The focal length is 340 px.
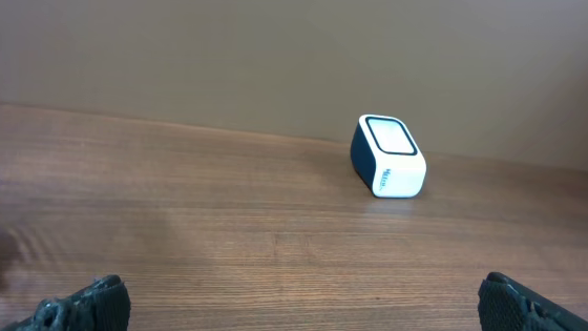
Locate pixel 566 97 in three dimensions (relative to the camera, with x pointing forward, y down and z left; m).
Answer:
(0.705, -0.146, -0.583)

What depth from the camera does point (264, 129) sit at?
64.4 centimetres

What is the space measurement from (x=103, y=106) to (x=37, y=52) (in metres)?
0.114

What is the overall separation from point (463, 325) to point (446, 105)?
1.534 ft

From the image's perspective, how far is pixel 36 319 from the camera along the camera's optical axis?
0.069 m

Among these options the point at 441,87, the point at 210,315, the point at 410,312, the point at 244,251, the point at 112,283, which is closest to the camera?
the point at 112,283

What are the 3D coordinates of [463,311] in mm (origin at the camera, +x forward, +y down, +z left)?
(339, 150, -175)

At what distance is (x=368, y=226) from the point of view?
44.2cm

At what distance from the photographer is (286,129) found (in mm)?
651

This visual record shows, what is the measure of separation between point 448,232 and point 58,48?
63.8 cm

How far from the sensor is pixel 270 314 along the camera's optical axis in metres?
0.298

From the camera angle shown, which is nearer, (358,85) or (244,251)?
(244,251)

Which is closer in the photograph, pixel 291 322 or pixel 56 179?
pixel 291 322

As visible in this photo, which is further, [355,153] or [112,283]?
[355,153]

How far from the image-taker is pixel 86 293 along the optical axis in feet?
0.262

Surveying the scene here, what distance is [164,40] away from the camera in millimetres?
543

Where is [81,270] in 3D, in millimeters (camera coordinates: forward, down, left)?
(304, 93, 188)

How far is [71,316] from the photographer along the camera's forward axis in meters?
0.072

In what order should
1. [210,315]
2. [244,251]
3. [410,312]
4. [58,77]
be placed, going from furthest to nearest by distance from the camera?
[58,77] > [244,251] > [410,312] > [210,315]

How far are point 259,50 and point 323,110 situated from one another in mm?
159

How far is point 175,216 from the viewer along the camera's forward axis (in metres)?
0.392

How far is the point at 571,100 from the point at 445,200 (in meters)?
0.438

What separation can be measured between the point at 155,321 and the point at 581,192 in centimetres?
82.6
